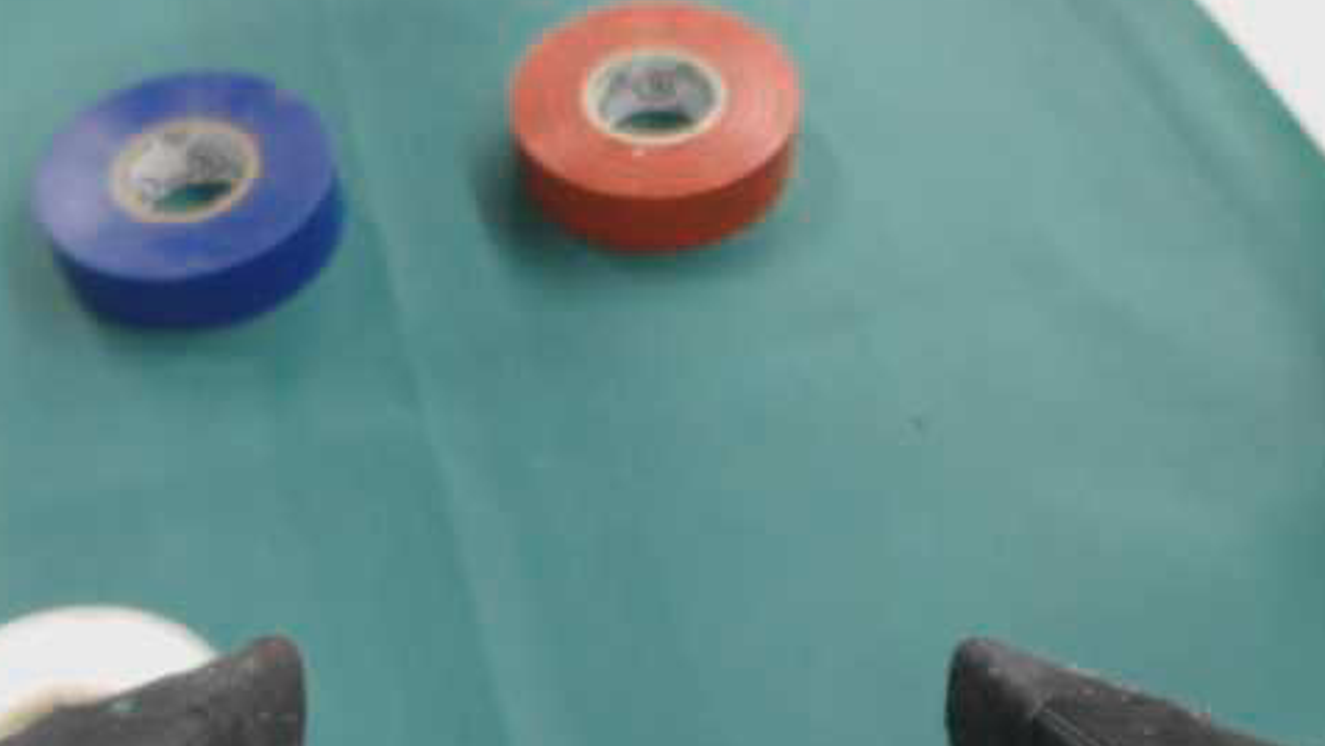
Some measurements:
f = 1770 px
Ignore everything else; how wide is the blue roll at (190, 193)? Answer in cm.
7.1 cm.
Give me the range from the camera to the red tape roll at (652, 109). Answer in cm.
46.2 cm.
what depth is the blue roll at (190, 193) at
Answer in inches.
17.8 in.
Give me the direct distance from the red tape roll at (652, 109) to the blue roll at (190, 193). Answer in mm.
121 mm.
